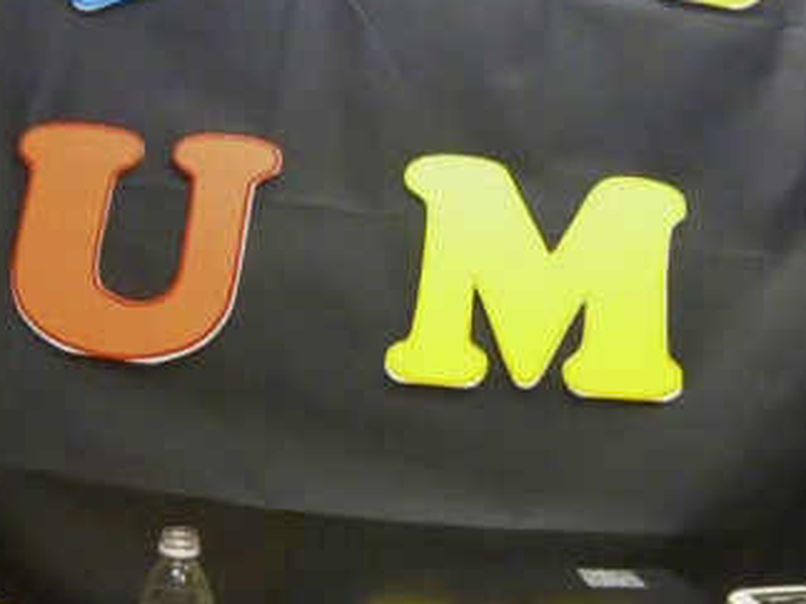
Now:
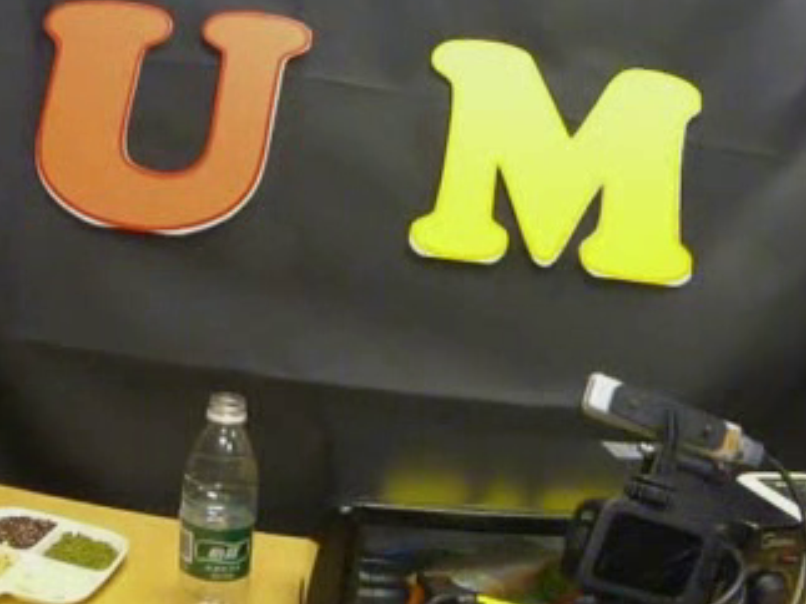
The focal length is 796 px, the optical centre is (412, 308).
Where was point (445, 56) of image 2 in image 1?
[418, 173]
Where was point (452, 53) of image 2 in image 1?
[426, 170]
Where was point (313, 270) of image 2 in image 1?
[288, 398]
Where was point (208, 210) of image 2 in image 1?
[181, 338]
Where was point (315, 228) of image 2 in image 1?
[290, 355]
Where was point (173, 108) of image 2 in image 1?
[145, 234]
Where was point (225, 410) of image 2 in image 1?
[178, 544]
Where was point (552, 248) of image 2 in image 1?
[534, 369]
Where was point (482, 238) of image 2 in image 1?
[461, 361]
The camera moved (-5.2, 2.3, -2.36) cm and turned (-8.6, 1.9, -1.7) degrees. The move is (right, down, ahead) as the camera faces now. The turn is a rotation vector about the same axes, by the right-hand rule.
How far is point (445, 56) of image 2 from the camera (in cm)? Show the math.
Same point in image 1: (418, 173)
Lens distortion: too large to triangulate
Depth by eye ≈ 85.8 cm
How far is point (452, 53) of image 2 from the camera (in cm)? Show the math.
Same point in image 1: (426, 170)
Lens distortion: too large to triangulate
Depth by eye ≈ 85.8 cm
